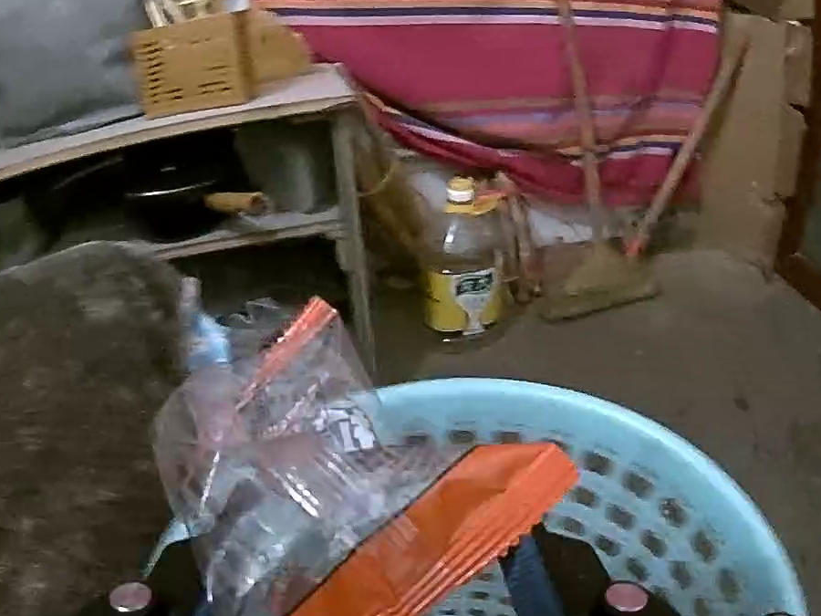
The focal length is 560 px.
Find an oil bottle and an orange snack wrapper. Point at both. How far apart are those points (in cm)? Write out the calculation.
Oil bottle: pixel (462, 268), depth ~ 105.9 cm
Orange snack wrapper: pixel (497, 491), depth ~ 9.5 cm
Gap across the image ~ 22.1 cm
Depth gap = 105.9 - 9.5 = 96.4 cm
Distance = sqrt(gap across the image**2 + depth gap**2) = sqrt(22.1**2 + 96.4**2) = 98.9 cm
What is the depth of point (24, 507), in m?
0.23
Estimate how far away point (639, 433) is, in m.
0.24
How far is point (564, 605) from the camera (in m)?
0.08
